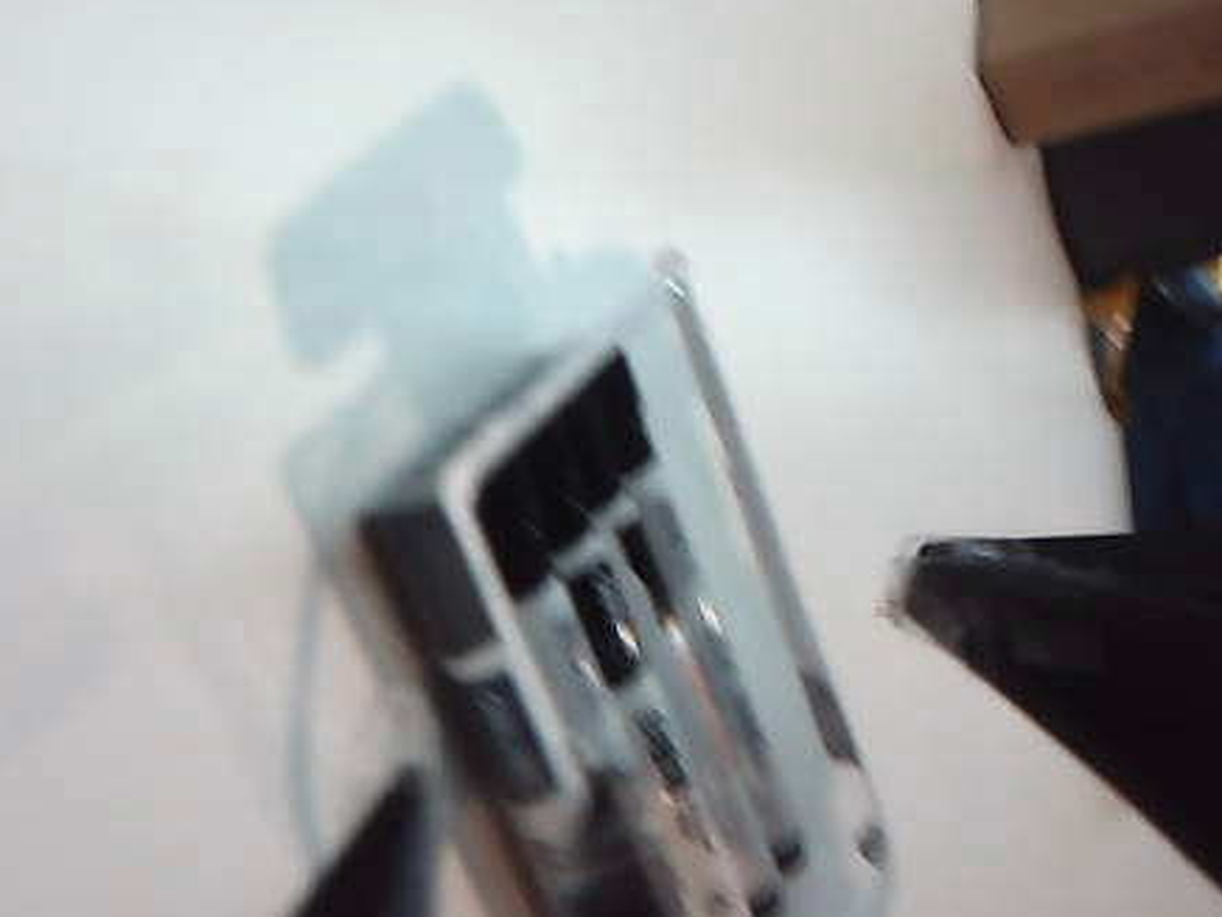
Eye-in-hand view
How far does the black marker cap at (413, 542) extend at its longest, in cm?
=> I'd guess 2.8 cm.
How far from the camera would you say the black marker cap at (413, 542) is, in cm?
=> I'd say 22.3 cm.
